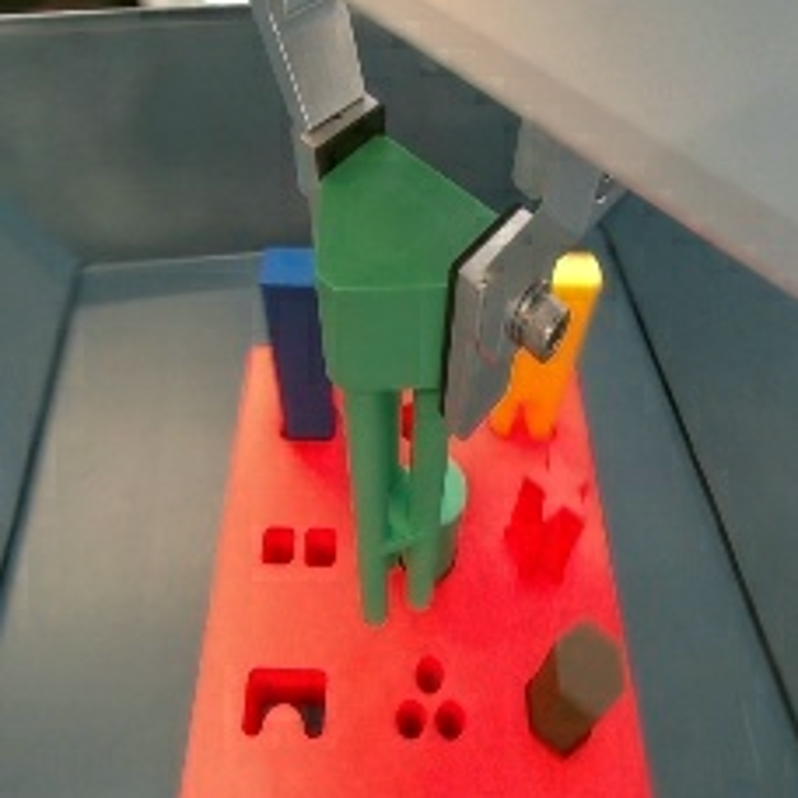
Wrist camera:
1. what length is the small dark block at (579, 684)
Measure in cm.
5.2 cm
